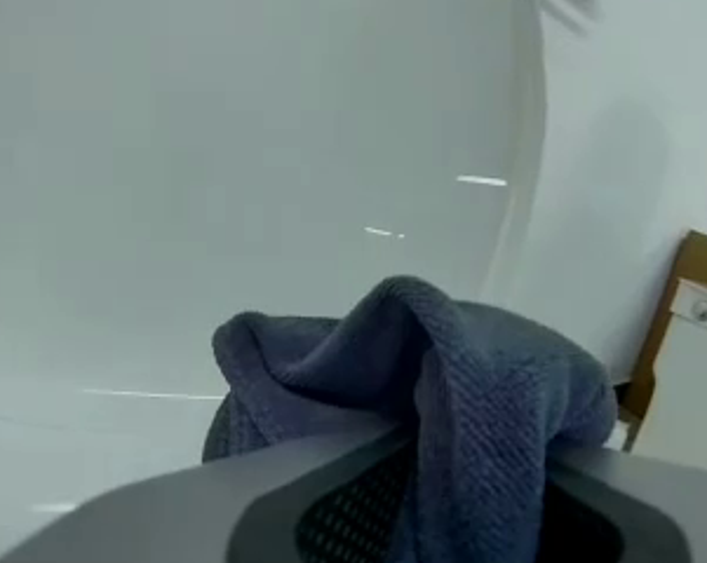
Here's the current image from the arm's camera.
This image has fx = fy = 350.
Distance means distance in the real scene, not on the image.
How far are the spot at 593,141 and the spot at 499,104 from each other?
605 mm

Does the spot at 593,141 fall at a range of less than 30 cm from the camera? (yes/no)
no

